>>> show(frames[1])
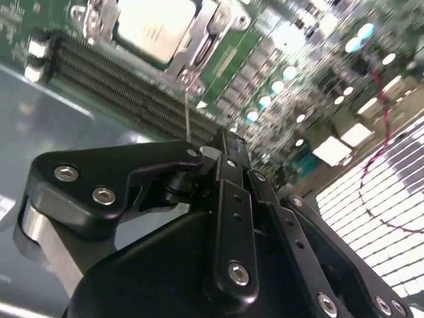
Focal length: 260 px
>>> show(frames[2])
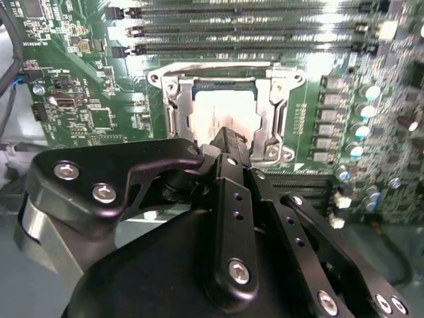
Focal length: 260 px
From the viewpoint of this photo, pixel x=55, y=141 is 21.1 cm away.
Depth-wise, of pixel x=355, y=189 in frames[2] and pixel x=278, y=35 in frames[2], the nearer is pixel x=278, y=35 in frames[2].
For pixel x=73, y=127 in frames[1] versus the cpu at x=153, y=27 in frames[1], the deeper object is pixel x=73, y=127 in frames[1].
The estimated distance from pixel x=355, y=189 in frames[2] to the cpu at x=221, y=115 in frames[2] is 12.3 cm.
